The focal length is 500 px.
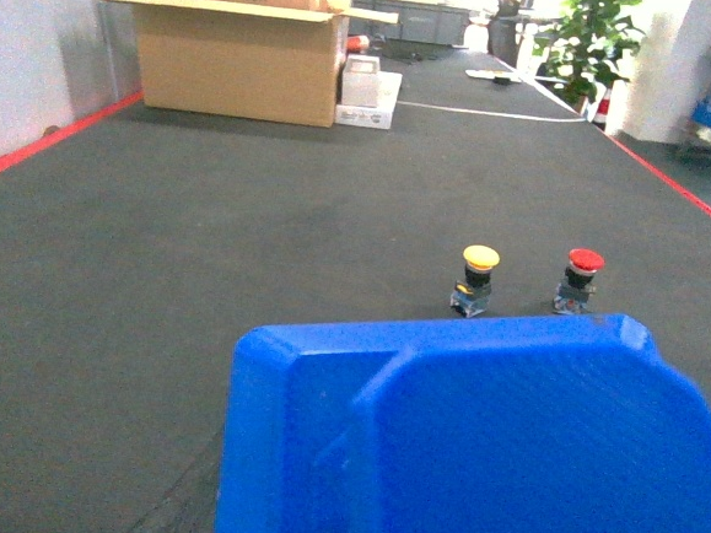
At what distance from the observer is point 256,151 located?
1021 millimetres

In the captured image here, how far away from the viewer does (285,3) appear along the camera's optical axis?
1102 mm

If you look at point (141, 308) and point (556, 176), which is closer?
point (141, 308)

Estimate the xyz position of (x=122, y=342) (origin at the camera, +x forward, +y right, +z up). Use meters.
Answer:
(0.507, -0.237, -0.077)

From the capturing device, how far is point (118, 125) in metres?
1.10

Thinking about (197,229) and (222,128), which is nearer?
(197,229)

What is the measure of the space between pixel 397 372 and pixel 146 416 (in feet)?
1.41

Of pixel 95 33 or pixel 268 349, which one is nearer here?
pixel 268 349

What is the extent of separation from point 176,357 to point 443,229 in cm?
46.1

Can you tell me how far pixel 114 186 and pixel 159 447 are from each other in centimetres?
56.0

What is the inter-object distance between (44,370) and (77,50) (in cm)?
89.8

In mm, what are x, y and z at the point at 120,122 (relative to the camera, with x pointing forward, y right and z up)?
(1114, -519, 320)

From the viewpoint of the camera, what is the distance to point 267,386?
0.08 m

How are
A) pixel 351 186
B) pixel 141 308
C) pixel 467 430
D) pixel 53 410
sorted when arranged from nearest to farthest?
pixel 467 430 < pixel 53 410 < pixel 141 308 < pixel 351 186

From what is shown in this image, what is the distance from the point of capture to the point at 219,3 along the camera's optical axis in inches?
41.63

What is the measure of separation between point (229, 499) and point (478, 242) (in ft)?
2.35

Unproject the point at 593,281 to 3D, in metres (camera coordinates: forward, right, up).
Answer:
(0.685, 0.331, -0.021)

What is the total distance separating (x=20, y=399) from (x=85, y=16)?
0.99 m

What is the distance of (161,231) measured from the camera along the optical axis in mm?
708

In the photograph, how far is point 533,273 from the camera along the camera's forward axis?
0.69 meters

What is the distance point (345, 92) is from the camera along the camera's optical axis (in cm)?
122.0

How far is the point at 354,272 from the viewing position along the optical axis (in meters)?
0.65

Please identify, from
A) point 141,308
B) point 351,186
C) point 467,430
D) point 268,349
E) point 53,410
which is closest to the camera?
point 467,430
